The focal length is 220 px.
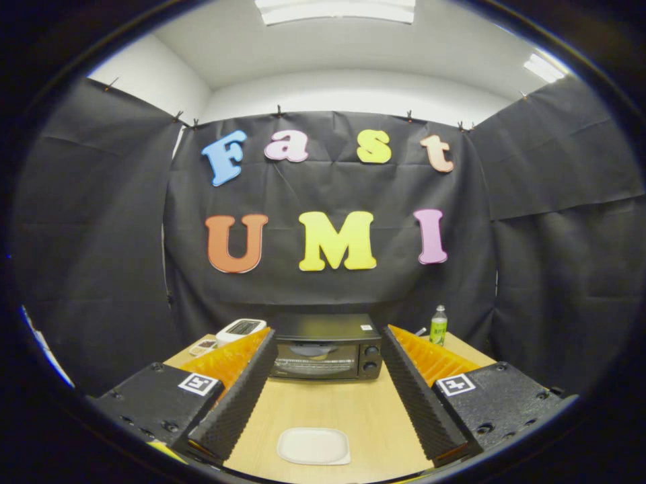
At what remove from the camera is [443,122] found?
112.9 centimetres

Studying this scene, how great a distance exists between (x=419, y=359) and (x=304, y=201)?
99.9cm

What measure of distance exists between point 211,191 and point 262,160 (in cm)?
32.6

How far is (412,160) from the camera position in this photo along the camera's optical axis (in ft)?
3.512

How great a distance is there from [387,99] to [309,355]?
1.698m

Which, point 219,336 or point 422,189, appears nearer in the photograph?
point 219,336

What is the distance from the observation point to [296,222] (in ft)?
3.324

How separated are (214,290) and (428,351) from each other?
3.318ft

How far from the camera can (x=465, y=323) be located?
89.6 centimetres

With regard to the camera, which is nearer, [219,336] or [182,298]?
[219,336]

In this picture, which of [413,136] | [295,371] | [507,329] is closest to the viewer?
[295,371]

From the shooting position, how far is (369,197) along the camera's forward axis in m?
1.045

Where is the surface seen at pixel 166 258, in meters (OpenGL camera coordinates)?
(-0.806, -0.086, -0.923)

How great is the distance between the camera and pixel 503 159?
0.830m

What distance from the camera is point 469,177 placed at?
3.350 ft

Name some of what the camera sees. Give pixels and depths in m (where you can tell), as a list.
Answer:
- toaster oven (326,347): 0.496 m
- white plate (313,446)
- counter (328,410): 0.389 m
- small green-labelled bottle (438,325): 0.636 m

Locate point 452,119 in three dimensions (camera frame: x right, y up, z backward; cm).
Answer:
(90.4, 102.2, -113.4)

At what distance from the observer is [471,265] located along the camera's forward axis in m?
0.944
